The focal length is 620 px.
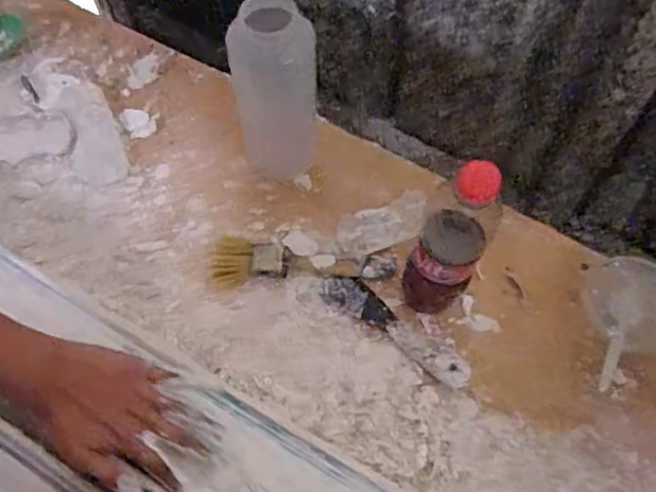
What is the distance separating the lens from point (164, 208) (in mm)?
720

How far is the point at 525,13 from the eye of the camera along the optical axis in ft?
3.657

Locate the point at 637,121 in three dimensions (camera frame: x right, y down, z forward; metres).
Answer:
(0.541, -0.218, 1.121)

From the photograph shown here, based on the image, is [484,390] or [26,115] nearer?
[484,390]

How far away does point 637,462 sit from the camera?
2.005ft

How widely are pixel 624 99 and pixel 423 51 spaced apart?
0.415 metres

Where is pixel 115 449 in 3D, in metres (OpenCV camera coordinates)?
(-0.179, 0.171, 0.506)

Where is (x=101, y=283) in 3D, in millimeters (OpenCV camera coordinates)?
(-248, 42, 663)

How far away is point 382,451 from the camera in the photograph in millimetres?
588

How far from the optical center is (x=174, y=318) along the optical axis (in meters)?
0.650

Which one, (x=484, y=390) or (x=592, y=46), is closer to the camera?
(x=484, y=390)

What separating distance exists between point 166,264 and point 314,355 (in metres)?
0.195

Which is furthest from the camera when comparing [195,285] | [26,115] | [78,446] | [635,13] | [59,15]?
[635,13]

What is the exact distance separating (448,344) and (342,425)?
0.142 m

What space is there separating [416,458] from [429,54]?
941mm

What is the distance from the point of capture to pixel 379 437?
1.951 feet

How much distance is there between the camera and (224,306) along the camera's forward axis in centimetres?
65.8

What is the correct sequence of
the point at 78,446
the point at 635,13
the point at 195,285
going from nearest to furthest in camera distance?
the point at 78,446, the point at 195,285, the point at 635,13

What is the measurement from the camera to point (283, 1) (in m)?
0.570

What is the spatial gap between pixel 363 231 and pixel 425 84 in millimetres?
755

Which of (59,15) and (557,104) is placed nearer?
(59,15)

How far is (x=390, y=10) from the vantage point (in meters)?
1.271

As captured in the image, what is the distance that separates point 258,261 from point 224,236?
5.3 cm
